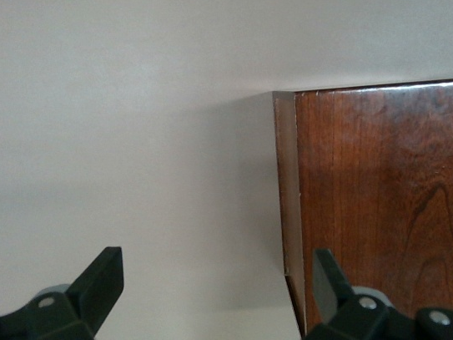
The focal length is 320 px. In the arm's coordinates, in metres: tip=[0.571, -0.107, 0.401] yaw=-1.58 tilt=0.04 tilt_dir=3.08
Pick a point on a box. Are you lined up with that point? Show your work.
Box: pixel (402, 190)
Spot straight below the gripper: (232, 149)
Error right in the image ≈ 0.195 m
Error up in the image ≈ -0.018 m
Image right, in the arm's axes = (cos(yaw), sin(yaw)) = (cos(-1.58), sin(-1.58)) = (-0.009, -1.000)
Image up, in the arm's axes = (-sin(yaw), cos(yaw)) = (1.000, -0.009)
Move = error right × image right + error up × image up = 0.195 × (-0.009, -1.000) + (-0.018) × (1.000, -0.009) = (-0.020, -0.195) m
New position = tip + move = (0.571, -0.107) + (-0.020, -0.195) = (0.551, -0.302) m
Length of the move = √((-0.020)² + (-0.195)²) = 0.196 m
Lined up (within 0.02 m)? 0.196 ≥ 0.02, so no
